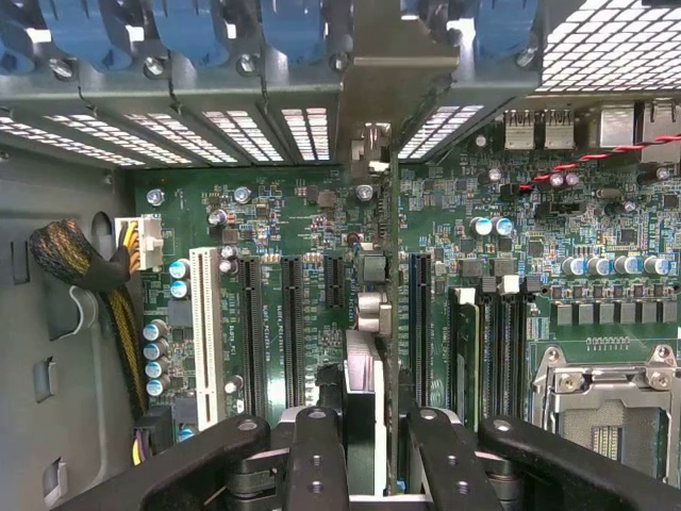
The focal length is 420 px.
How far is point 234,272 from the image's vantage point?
201mm

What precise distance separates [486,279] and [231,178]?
0.127 m

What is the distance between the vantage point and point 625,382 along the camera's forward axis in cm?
20.4

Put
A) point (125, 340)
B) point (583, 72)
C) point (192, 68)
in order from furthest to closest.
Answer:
point (125, 340) > point (583, 72) > point (192, 68)

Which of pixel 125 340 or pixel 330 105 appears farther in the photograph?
pixel 125 340

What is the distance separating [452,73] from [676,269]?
0.612 feet

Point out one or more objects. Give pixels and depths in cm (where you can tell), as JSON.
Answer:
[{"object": "motherboard", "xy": [597, 266], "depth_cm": 19.5}, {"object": "gpu", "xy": [375, 266]}]

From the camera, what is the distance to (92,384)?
0.572 feet

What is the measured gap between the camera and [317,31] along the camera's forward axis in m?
0.082

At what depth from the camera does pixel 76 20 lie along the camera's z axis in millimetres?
77

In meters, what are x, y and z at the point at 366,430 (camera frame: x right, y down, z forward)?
(0.008, 0.048, 0.119)

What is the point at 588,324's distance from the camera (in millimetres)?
199

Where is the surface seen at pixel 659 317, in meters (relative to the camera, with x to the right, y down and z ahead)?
(0.155, 0.028, 0.201)

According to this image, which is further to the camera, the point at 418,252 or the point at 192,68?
the point at 418,252

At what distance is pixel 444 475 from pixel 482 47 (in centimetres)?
8.6

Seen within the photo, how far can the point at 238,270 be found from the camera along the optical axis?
19.7cm

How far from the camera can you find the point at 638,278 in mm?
204

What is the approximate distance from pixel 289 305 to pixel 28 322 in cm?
10.1
